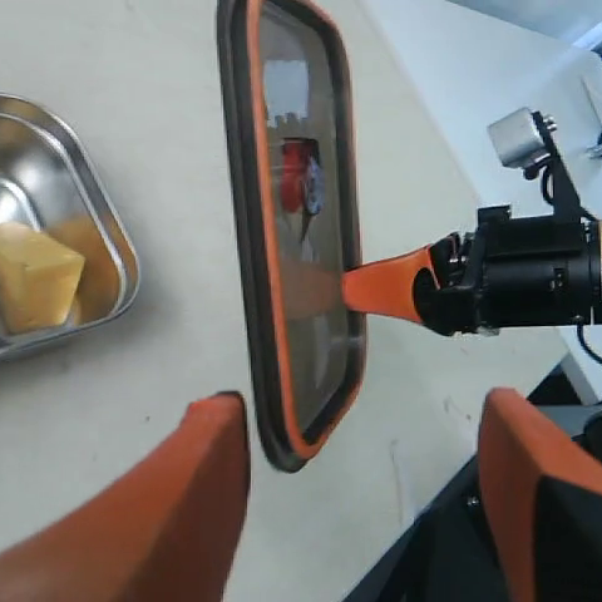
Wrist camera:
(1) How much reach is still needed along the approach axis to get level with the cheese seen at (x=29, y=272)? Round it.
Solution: It's 0.21 m.
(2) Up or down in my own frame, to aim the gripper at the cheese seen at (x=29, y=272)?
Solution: You'd move down.
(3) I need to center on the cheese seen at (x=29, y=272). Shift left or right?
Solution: Left for the cheese seen at (x=29, y=272).
